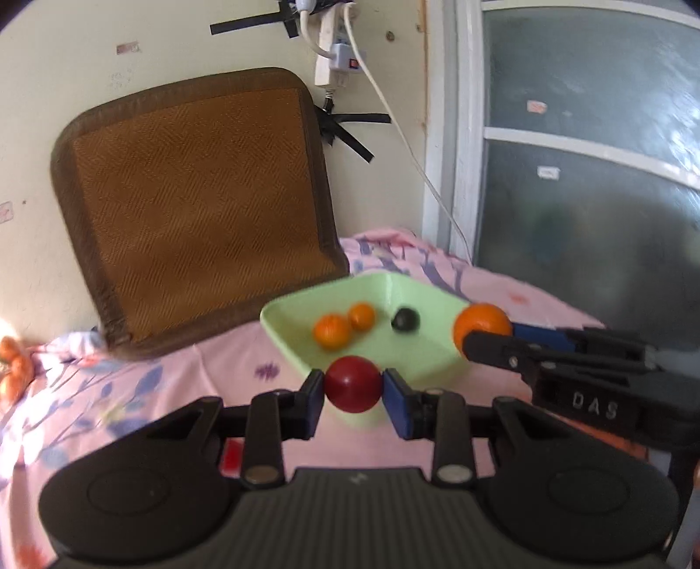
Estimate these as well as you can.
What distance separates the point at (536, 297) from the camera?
About 16.9 in.
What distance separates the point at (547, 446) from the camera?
About 2.4 in.
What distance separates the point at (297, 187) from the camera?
About 17.8 in.
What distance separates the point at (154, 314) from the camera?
About 14.8 in.
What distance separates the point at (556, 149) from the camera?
About 16.8 in.
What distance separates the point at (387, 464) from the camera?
About 8.1 in.
